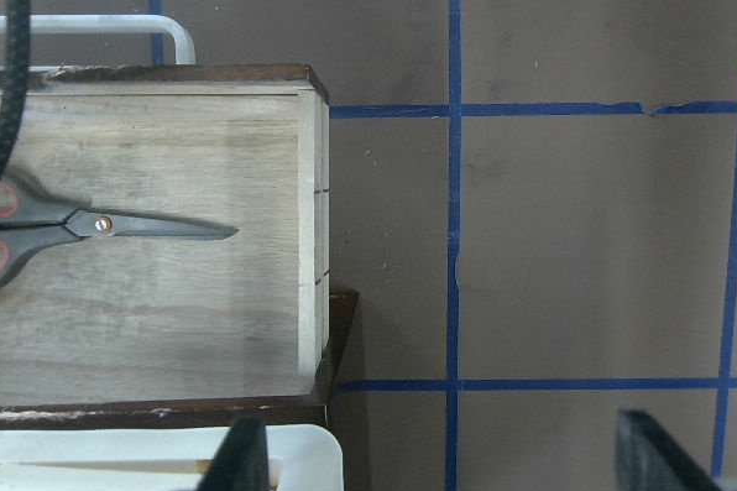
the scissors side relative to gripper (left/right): left
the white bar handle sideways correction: left 0.18 m
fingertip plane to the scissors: 0.20 m
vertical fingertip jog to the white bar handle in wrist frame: up 0.15 m
